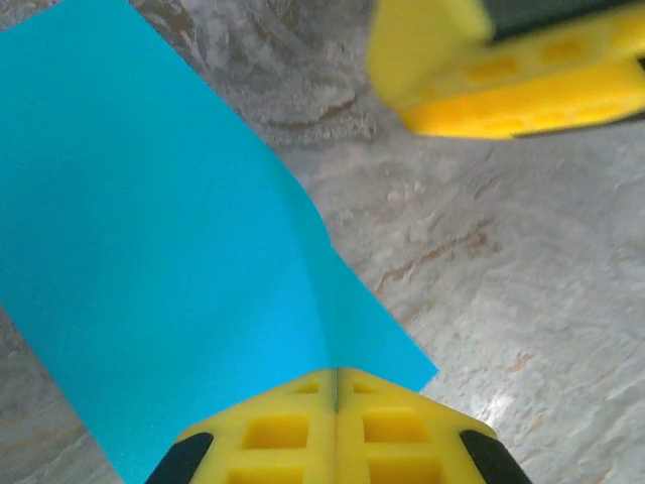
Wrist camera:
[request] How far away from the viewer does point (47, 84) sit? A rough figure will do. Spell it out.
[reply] Fifteen centimetres.
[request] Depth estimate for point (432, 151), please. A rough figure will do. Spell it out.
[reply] Seventeen centimetres.
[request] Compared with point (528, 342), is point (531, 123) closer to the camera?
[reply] Yep.
